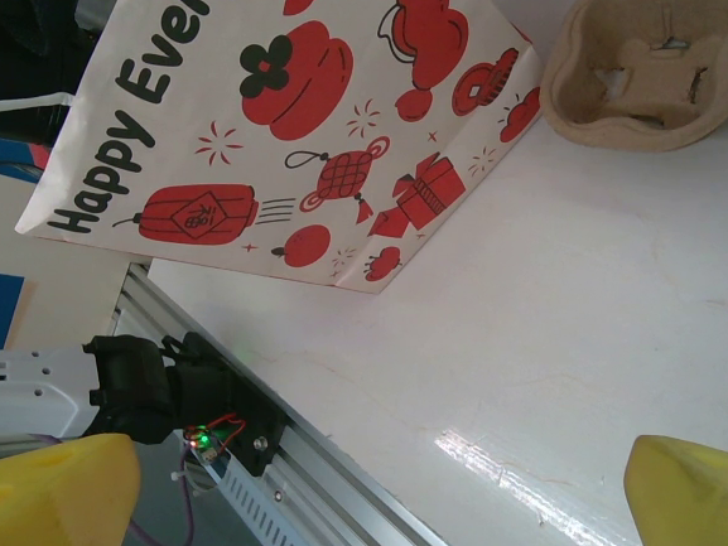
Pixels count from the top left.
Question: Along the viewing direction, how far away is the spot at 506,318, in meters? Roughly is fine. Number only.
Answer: 0.34

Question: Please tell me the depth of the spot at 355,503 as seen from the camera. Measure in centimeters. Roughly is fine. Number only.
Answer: 40

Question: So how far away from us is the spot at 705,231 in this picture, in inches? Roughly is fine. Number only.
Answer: 11

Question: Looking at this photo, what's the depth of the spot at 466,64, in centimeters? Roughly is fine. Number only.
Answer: 28

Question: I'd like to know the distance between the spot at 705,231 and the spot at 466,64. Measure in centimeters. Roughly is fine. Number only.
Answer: 16

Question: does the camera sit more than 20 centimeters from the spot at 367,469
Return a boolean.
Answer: True

